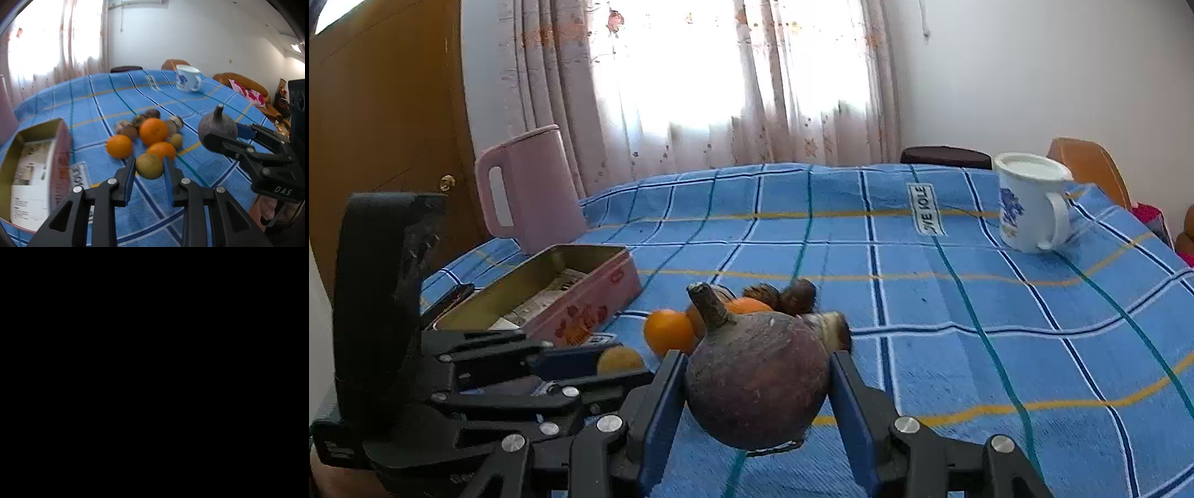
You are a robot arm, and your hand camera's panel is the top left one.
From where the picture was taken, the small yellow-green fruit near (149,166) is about 4.0 inches away.
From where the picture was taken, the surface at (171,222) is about 3.8 inches away.
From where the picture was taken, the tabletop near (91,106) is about 11.9 inches away.
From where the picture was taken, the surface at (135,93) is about 14.8 inches away.
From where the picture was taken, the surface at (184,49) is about 76.5 inches away.
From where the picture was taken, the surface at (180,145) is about 7.3 inches away.
